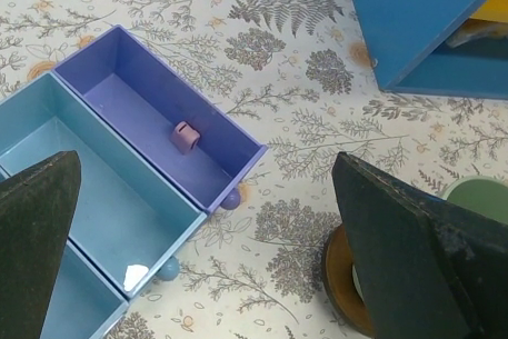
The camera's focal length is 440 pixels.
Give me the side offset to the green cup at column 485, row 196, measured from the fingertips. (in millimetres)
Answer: Right by 184 millimetres.
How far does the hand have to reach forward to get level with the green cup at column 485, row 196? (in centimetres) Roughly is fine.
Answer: 6 centimetres.
